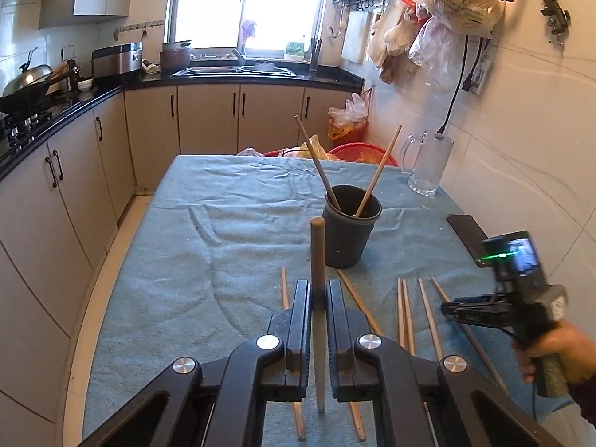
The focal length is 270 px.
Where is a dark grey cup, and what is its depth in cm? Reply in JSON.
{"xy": [350, 233], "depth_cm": 36.8}
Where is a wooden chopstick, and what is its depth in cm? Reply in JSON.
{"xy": [318, 259], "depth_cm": 11.4}
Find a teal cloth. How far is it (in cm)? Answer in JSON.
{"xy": [233, 233], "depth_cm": 43.2}
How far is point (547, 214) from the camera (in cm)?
46.8
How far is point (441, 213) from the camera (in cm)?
60.0
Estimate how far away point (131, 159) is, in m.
1.431
